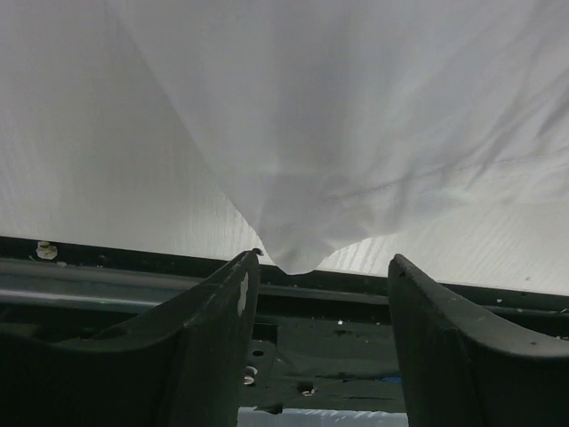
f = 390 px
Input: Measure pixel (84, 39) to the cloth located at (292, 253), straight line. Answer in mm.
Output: 112
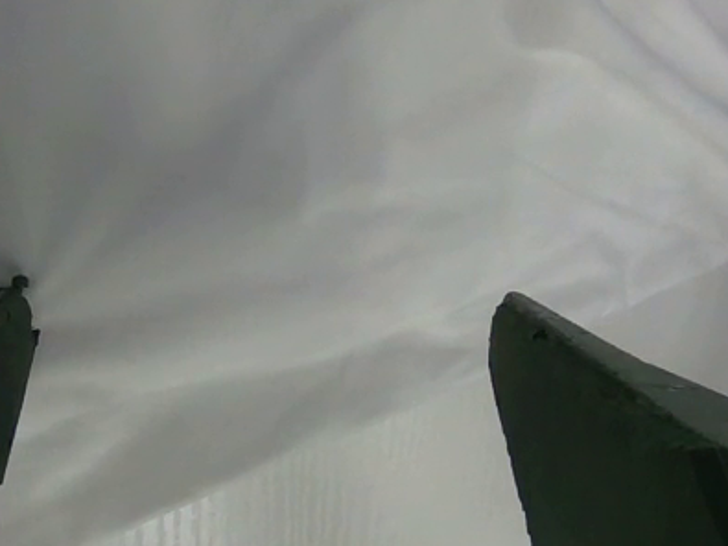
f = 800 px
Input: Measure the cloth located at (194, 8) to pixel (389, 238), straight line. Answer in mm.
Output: 81
